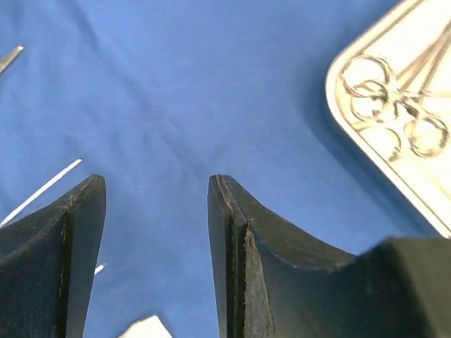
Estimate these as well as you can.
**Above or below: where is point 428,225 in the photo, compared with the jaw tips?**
Below.

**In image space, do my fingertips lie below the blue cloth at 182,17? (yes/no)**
Yes.

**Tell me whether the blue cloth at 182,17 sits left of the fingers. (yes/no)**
No.

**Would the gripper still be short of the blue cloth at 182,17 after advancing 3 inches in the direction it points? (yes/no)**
Yes.

